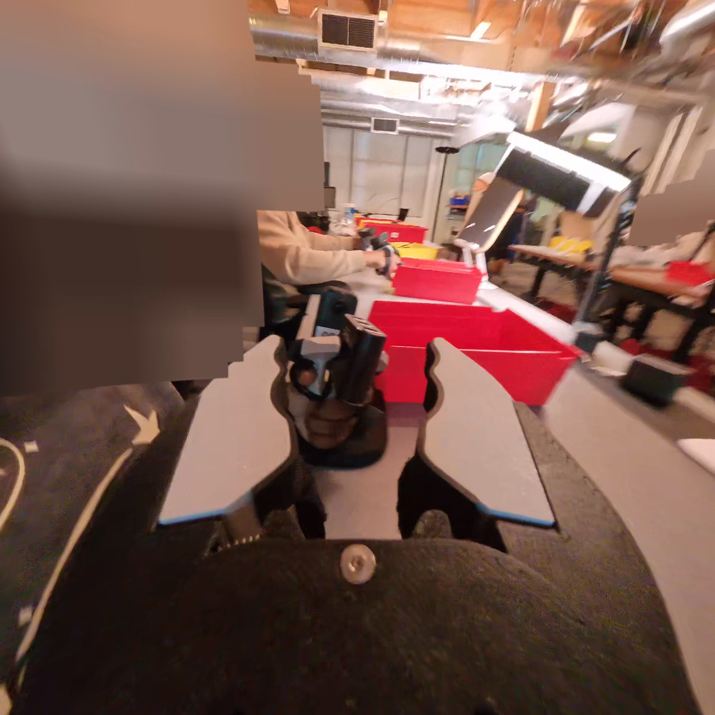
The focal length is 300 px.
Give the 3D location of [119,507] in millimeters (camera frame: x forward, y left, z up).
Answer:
(62, 49, -31)

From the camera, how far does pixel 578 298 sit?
2653mm

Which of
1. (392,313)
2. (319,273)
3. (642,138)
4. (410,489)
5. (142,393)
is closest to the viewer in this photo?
(142,393)

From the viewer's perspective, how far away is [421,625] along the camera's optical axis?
4.3cm

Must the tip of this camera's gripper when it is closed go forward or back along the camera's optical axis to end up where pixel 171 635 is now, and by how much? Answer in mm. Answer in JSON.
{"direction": "back", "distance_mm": 103}

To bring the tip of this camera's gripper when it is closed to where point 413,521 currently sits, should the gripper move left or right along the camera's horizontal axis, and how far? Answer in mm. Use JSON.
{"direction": "right", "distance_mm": 55}

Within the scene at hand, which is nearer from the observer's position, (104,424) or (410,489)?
(104,424)

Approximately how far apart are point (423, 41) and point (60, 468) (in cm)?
519.0

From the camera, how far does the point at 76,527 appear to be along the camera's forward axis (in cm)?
19.5

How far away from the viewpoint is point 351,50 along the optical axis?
11.508 feet

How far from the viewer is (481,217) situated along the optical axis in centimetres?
122.6

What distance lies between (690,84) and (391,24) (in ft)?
13.25

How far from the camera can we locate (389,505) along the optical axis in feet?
1.01

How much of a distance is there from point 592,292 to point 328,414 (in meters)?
0.86

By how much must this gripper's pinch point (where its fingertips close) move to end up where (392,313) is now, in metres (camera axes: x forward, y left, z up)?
(0.460, -0.071, 0.081)

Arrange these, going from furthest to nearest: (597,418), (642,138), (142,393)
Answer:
1. (642,138)
2. (597,418)
3. (142,393)

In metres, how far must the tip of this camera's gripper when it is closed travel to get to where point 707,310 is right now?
1.77

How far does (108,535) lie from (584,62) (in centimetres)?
610.4

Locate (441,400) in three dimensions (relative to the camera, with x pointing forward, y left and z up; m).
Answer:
(0.090, -0.025, -0.013)

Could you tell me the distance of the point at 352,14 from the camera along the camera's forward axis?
3.35 m

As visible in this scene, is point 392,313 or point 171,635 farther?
point 392,313

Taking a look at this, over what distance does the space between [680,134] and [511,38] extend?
267.4cm

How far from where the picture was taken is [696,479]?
0.37 meters

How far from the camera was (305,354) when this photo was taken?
25.4 centimetres

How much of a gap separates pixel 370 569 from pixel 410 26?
587.6 centimetres

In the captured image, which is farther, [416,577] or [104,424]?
[104,424]

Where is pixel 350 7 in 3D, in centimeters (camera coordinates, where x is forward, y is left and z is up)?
(383.3, 8.3, 447.0)
